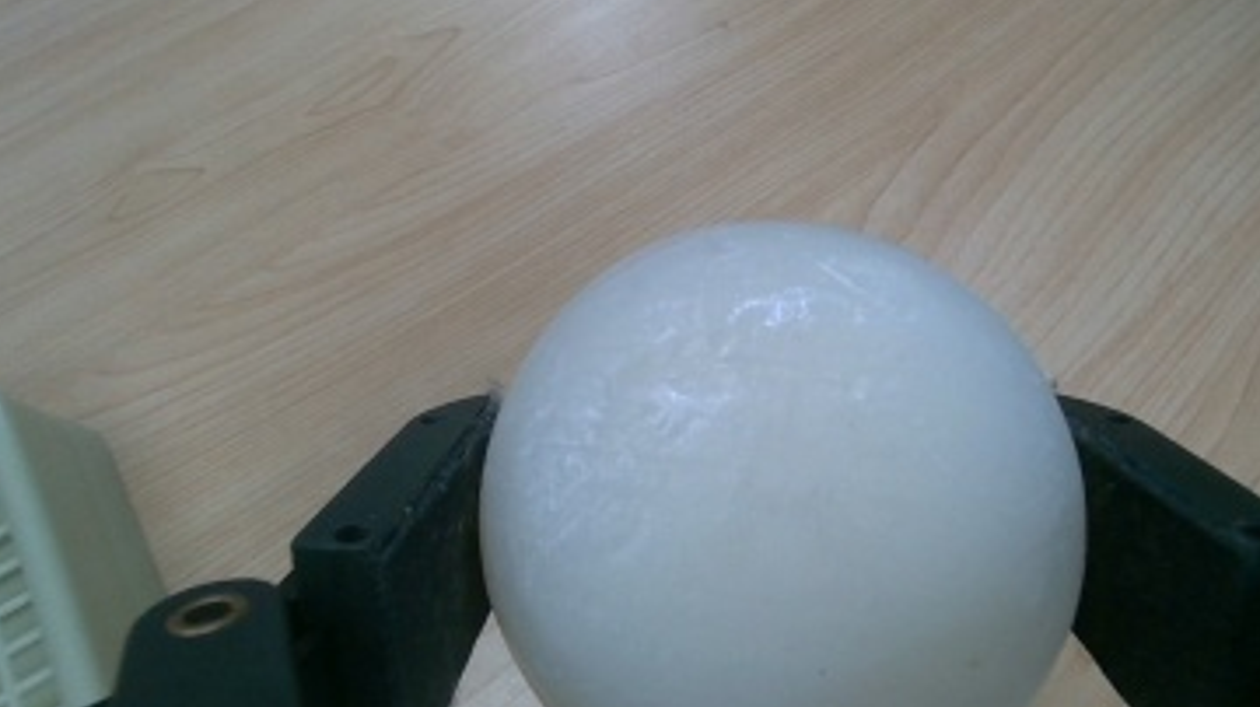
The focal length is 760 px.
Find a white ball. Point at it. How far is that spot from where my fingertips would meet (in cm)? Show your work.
Where the fingertips would meet: pixel (751, 449), depth ≈ 11.4 cm
White ball: pixel (782, 512), depth ≈ 6.8 cm
Forward = object depth − fingertip depth = 6.8 − 11.4 = -4.6 cm
Right of the fingertips ≈ -0.1 cm
Down from the fingertips ≈ 0.3 cm
Total distance = √(forward² + right² + down²) = √((-4.6)² + (-0.1)² + 0.3²) = 4.6 cm
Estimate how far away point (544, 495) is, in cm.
7.2
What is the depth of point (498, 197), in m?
0.238
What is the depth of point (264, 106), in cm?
25.5
